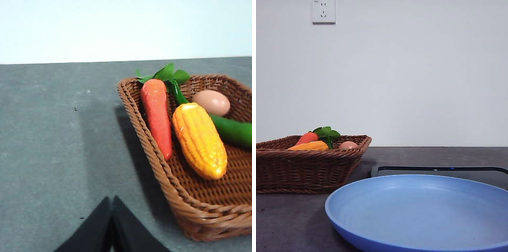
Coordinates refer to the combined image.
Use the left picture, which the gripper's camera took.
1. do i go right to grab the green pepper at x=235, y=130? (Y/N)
Y
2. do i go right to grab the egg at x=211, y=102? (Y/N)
Y
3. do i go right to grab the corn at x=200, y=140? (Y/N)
Y
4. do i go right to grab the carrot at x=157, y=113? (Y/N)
Y
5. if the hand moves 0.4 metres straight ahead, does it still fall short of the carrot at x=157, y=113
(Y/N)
N
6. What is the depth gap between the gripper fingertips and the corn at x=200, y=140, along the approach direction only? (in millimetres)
174 millimetres
